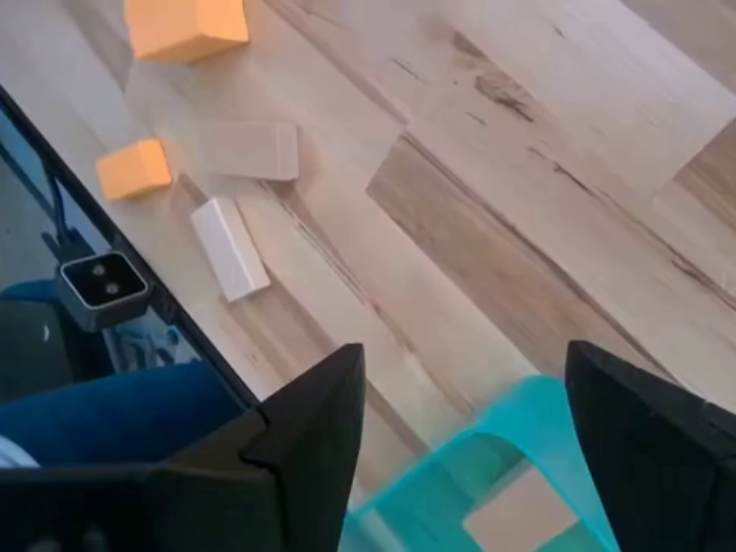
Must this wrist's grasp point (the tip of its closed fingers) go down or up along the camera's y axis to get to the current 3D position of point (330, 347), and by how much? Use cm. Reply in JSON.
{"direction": "down", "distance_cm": 2.4}

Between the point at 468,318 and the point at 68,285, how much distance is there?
0.914ft

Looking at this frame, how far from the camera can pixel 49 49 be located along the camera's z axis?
395 millimetres

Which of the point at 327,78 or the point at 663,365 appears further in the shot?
the point at 327,78

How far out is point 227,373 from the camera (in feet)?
1.221

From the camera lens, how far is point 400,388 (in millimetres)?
280

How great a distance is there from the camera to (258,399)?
36.1 centimetres

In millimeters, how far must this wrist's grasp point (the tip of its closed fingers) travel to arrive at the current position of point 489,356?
139

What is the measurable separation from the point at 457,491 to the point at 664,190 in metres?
0.193

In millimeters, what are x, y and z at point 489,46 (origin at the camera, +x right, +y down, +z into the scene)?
(51, -95, 201)

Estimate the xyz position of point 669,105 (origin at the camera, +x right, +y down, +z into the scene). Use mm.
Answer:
(109, -62, 168)

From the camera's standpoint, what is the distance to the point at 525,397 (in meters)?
0.211

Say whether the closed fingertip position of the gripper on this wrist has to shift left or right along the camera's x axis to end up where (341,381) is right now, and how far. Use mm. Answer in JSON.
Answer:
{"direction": "left", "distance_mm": 27}

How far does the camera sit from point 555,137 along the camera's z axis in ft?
0.639

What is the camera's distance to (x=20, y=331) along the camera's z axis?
1260mm

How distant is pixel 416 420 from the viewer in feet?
0.916

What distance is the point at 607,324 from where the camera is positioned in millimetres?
202

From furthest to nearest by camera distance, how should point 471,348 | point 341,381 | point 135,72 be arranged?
point 135,72 → point 471,348 → point 341,381

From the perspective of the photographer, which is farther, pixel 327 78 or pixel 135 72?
pixel 135 72

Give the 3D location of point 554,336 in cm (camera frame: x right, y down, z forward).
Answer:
(8.5, 2.7, 21.7)

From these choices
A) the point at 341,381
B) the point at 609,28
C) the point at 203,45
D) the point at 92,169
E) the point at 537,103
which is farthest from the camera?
the point at 92,169

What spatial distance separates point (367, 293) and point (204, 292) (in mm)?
143

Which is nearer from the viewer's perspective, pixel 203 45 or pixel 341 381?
pixel 341 381

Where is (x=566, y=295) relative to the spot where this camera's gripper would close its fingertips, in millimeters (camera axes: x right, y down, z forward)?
(64, -11, 102)

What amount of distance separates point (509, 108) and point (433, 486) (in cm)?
21.1

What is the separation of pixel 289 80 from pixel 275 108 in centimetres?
1.8

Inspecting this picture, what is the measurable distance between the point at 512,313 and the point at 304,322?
0.136 m
